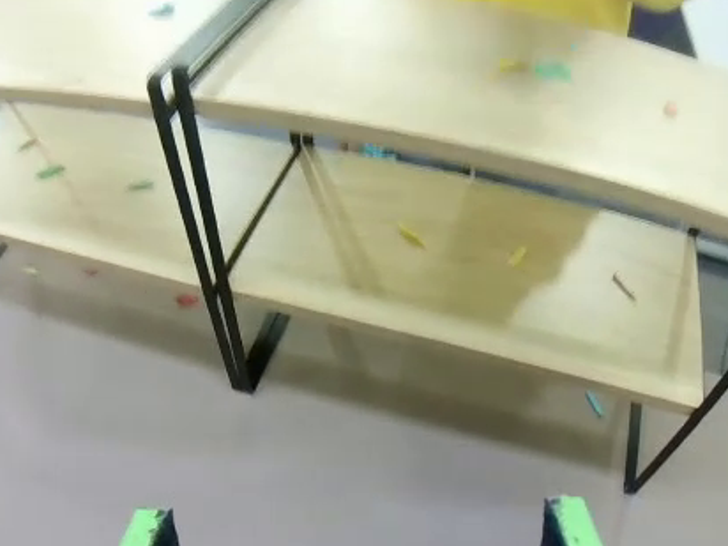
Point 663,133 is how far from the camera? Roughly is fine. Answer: 37 cm
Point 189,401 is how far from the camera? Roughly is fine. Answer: 62 cm
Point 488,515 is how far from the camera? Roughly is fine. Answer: 55 cm
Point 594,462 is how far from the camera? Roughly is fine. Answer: 58 cm
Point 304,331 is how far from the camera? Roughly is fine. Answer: 68 cm
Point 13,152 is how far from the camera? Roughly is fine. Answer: 64 cm
